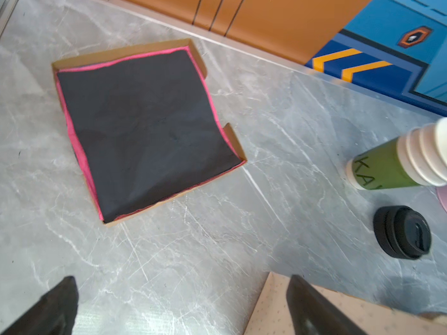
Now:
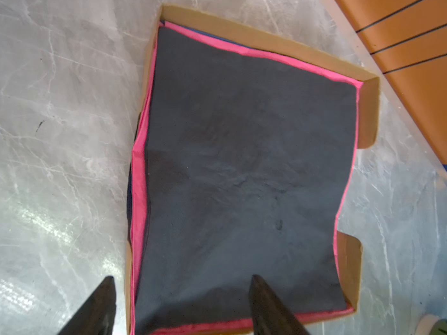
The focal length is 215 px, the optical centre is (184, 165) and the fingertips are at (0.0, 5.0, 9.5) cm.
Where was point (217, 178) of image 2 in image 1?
[123, 128]
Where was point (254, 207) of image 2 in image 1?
[152, 133]
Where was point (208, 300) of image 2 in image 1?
[150, 193]
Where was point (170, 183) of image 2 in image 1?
[95, 140]
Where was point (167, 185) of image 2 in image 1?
[93, 142]
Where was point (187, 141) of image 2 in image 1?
[97, 119]
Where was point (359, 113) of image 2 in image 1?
[195, 61]
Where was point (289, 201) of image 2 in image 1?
[173, 121]
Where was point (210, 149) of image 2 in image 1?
[111, 116]
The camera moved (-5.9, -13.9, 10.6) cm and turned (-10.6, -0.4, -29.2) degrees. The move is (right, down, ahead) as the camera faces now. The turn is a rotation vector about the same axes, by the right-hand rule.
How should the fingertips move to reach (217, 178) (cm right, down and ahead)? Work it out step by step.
Same point in image 1: (123, 128)
Lens distortion: small
Corrected for the turn = (123, 128) rotated by (10.6, 0.4, 29.2) degrees = (158, 60)
Disparity in y = 60 - 178 = -118 px
Pixels from centre = 60 - 165 = -105 px
Depth = (focal length · move down - pixels from centre · move ahead) / disparity = (215 · (-13.9) - (-105) · 10.6) / (-118) = (-2988.5 - (-1113)) / (-118) = -1875.5 / (-118) = 15.9 cm
Right of the camera ≈ 2.5 cm
Down from the camera ≈ 0.8 cm
Offset = (right, down, depth) - fingertips = (2.5, 0.8, 15.9) - (0.0, 5.0, 9.5) = (2.5, -4.2, 6.4) cm
Between the fingers? no
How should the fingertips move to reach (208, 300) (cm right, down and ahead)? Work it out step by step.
Same point in image 1: (150, 193)
Lens distortion: small
Corrected for the turn = (150, 193) rotated by (10.6, 0.4, 29.2) degrees = (152, 135)
Disparity in y = 135 - 300 = -165 px
Pixels from centre = 135 - 165 = -30 px
Depth = (focal length · move down - pixels from centre · move ahead) / disparity = (215 · (-13.9) - (-30) · 10.6) / (-165) = (-2988.5 - (-318)) / (-165) = -2670.5 / (-165) = 16.2 cm
Right of the camera ≈ 1.8 cm
Down from the camera ≈ 9.5 cm
Offset = (right, down, depth) - fingertips = (1.8, 9.5, 16.2) - (0.0, 5.0, 9.5) = (1.8, 4.5, 6.7) cm
Between the fingers? no
